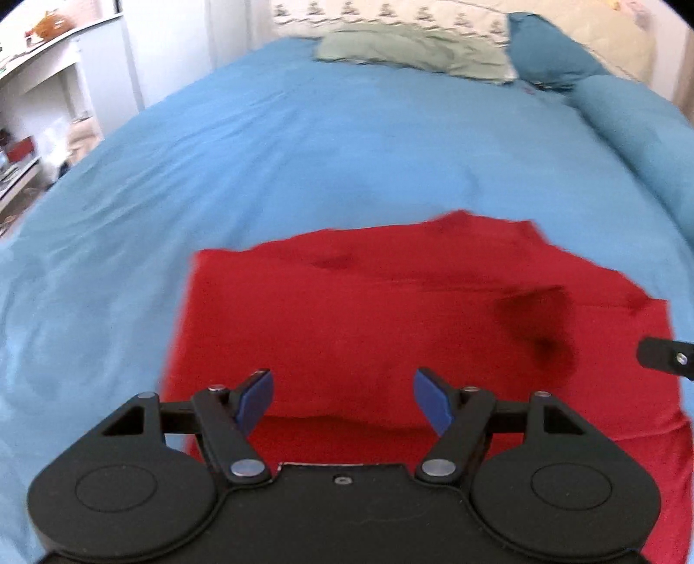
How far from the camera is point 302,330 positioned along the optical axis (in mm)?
228

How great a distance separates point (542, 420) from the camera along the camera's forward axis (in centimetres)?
7.5

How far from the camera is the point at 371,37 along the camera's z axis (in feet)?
2.45

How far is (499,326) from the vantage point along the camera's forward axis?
0.23 metres

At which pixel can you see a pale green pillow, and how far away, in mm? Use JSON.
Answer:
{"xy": [412, 52], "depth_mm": 745}

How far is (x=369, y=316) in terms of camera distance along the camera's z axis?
23.7cm

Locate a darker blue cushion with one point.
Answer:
(546, 57)

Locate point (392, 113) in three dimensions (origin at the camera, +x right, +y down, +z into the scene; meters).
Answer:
(0.082, -0.341, 0.505)

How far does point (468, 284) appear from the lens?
0.26 metres

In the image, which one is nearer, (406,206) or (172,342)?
(172,342)

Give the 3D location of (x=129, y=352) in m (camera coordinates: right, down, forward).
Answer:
(-0.176, 0.041, 0.215)

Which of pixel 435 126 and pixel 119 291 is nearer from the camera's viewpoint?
pixel 119 291

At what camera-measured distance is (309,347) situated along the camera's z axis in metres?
0.22

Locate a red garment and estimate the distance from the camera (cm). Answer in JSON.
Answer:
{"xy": [390, 321], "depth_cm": 23.5}

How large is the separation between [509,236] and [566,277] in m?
0.07

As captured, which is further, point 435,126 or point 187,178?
point 435,126

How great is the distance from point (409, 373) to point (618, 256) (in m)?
0.33

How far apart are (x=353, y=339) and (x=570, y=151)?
608 mm

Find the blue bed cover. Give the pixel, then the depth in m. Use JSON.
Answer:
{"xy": [303, 152], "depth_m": 0.398}

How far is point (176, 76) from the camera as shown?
2.529 feet

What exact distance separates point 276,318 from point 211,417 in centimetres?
15.4
